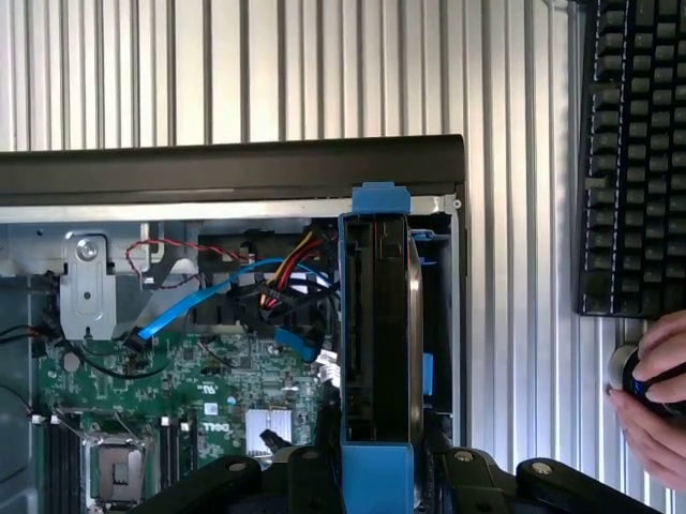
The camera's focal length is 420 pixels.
**Question:** What distance is the spot at column 626, row 307 from the camera at?
**Answer:** Around 36.6 cm

**Question:** What distance is the spot at column 128, row 30 from the camera at?
**Answer:** Around 44.7 cm

**Question:** What distance is the spot at column 541, row 157 from the camera at?
**Answer:** Around 40.7 cm

**Question:** What distance is the spot at column 409, row 111 from the camera at?
**Answer:** Around 41.8 cm

